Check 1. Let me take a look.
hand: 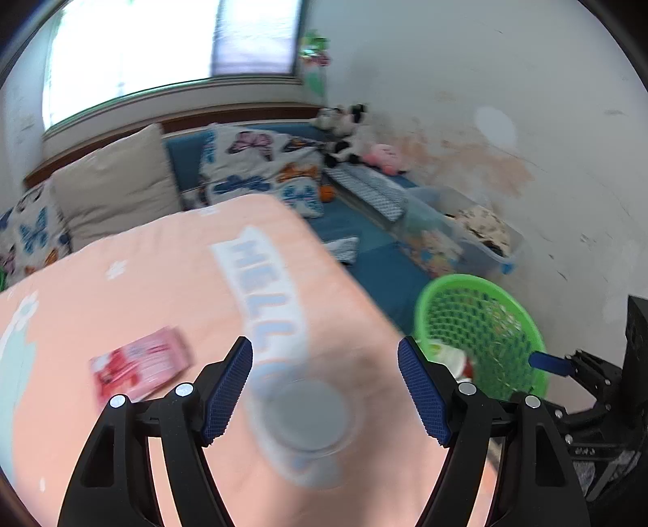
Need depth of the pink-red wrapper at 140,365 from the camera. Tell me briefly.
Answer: Roughly 18.7 centimetres.
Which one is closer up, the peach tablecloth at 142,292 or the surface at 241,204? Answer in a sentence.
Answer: The closer one is the peach tablecloth at 142,292.
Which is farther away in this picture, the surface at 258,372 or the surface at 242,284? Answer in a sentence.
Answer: The surface at 242,284 is further.
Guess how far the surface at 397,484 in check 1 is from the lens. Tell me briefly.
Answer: Depth: 15.9 centimetres.
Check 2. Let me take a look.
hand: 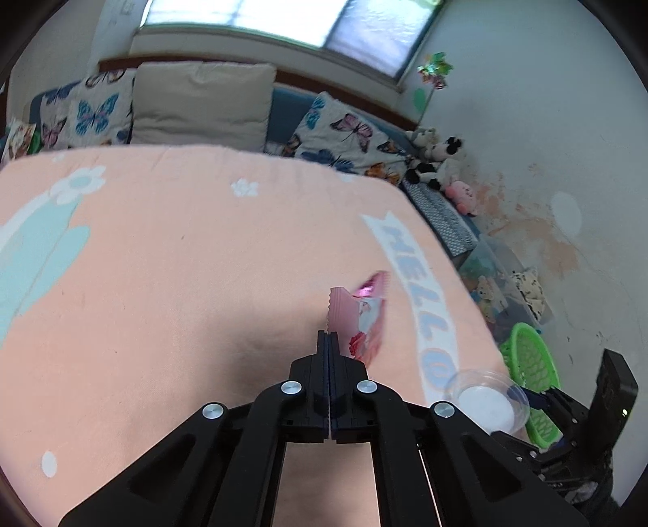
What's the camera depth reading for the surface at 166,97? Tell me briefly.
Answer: About 60.9 centimetres from the camera.
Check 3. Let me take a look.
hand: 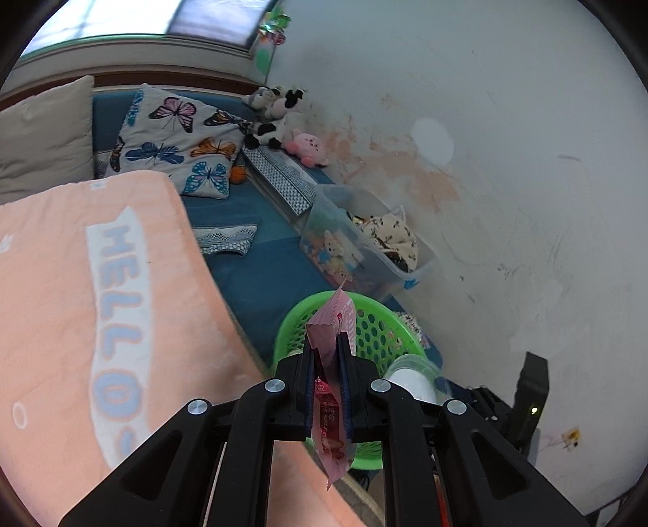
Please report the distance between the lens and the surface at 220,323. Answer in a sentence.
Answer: That's 26.3 centimetres.
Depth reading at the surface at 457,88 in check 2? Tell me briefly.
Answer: Close to 104.4 centimetres.
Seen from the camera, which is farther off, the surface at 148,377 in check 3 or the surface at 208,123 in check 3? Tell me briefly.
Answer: The surface at 208,123 in check 3, by depth.
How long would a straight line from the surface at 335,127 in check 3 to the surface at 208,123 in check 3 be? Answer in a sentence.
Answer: It's about 57.4 centimetres.
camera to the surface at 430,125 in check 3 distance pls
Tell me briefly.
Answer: Maybe 73.4 centimetres.
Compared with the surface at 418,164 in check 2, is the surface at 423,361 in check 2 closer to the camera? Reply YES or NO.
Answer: YES
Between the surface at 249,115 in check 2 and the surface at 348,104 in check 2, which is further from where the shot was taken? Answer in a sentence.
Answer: The farther one is the surface at 348,104 in check 2.
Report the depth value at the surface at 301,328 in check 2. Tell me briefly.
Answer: Roughly 20.6 centimetres from the viewpoint.
